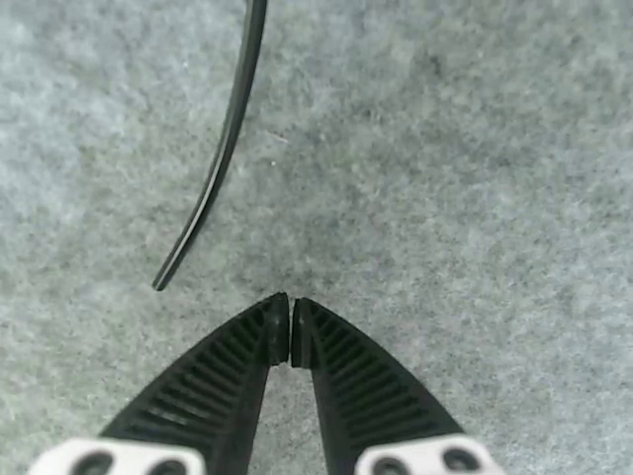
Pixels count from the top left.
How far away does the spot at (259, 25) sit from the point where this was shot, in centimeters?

10.7

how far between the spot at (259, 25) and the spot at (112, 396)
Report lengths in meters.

0.116

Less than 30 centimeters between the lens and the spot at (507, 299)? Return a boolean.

True

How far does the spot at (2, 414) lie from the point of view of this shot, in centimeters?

14.0

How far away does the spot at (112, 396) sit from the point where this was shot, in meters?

0.139

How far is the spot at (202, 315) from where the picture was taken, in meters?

0.130

